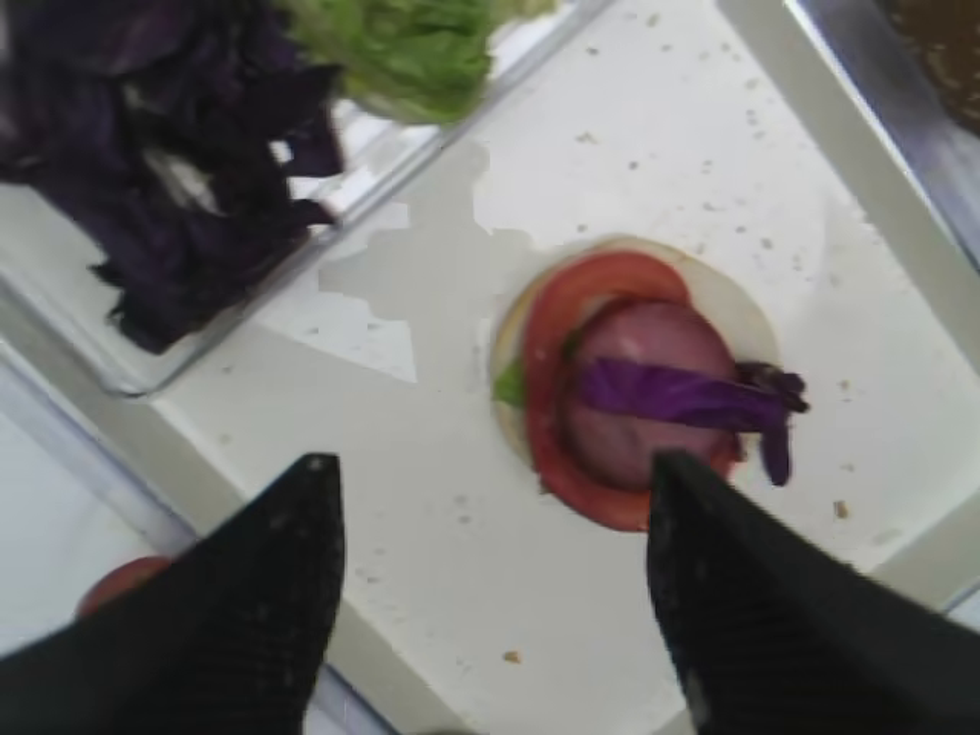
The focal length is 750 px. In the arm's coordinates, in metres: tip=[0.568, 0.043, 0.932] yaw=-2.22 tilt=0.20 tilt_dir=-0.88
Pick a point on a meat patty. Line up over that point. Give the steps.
Meat patty: at (617, 435)
Going straight down, the gripper lands at: (471, 341)
Gap right in the image ≈ 0.043 m
Gap up in the image ≈ -0.024 m
Image right, in the arm's axes = (cos(yaw), sin(yaw)) = (cos(-2.22), sin(-2.22)) = (-0.605, -0.797)
Image up, in the arm's axes = (-sin(yaw), cos(yaw)) = (0.797, -0.605)
Move = gap right × image right + gap up × image up = 0.043 × (-0.605, -0.797) + (-0.024) × (0.797, -0.605) = (-0.045, -0.020) m
Goal = tip + move = (0.568, 0.043) + (-0.045, -0.020) = (0.523, 0.023) m
Distance to move = √((-0.045)² + (-0.020)²) = 0.049 m
Lined up before moving (within 0.02 m)? 0.049 ≥ 0.02, so no
